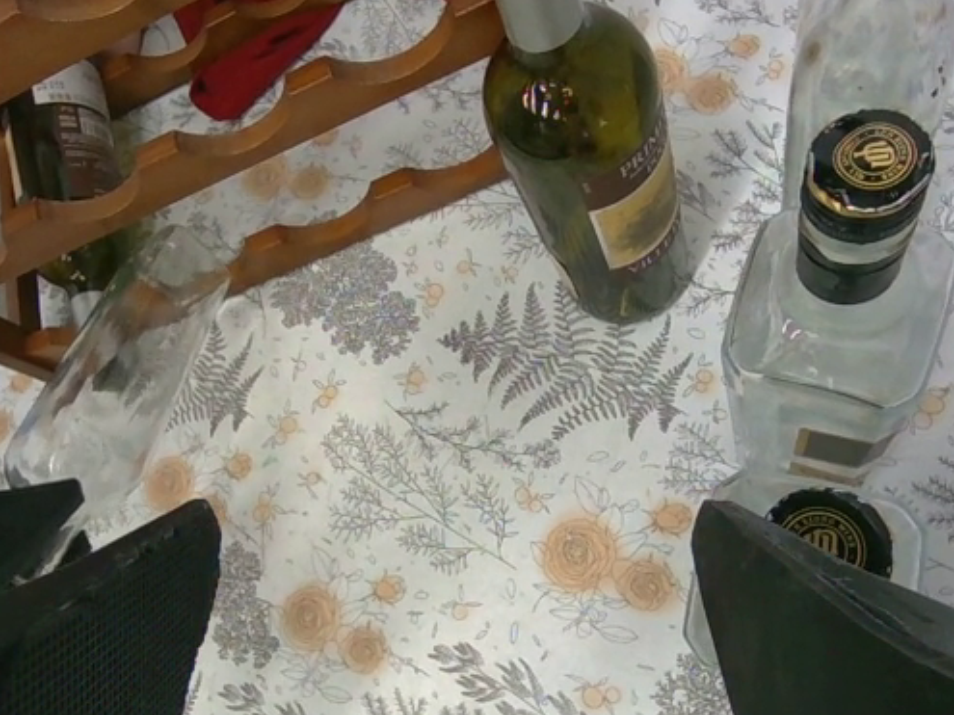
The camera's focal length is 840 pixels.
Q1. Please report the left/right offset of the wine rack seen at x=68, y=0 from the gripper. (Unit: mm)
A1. left 174 mm

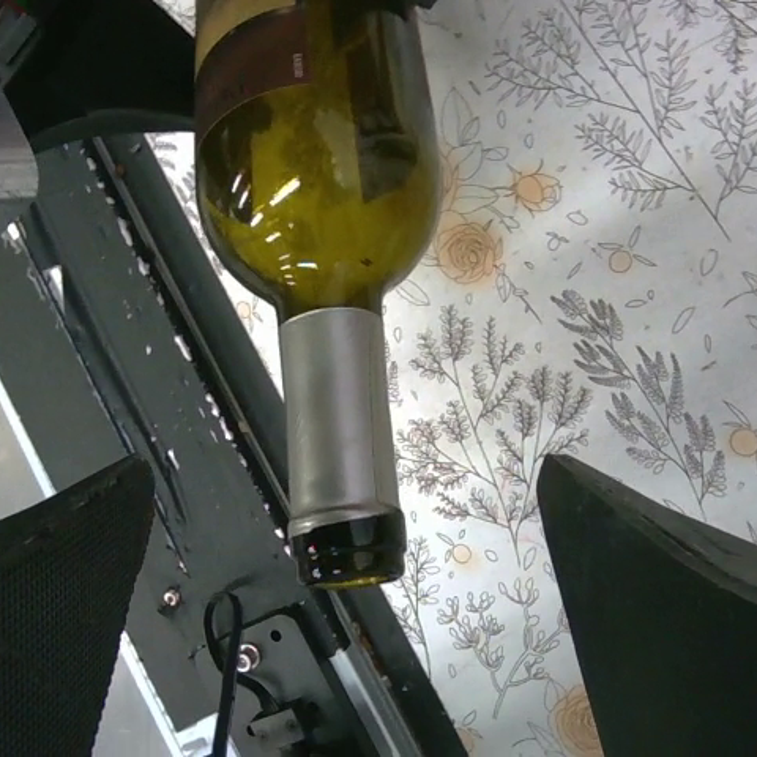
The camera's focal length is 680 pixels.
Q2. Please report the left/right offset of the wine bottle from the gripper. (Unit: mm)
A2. left 8 mm

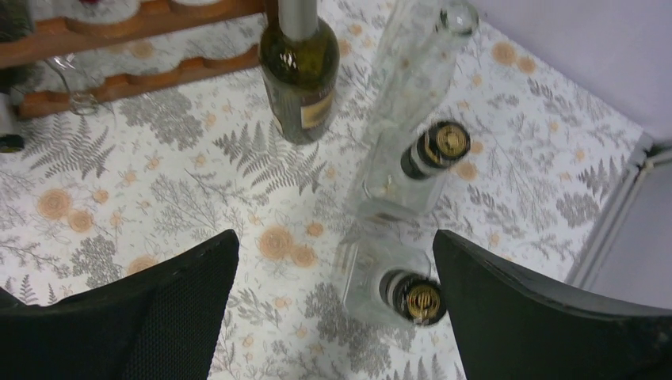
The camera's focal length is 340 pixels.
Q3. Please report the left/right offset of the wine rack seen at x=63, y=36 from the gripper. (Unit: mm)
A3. left 266 mm

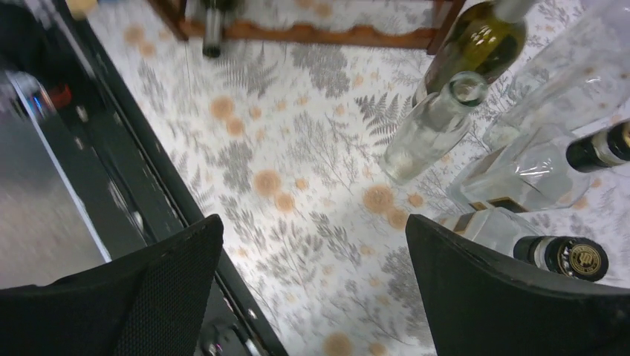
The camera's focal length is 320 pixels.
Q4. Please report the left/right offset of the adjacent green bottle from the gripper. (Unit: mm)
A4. right 161 mm

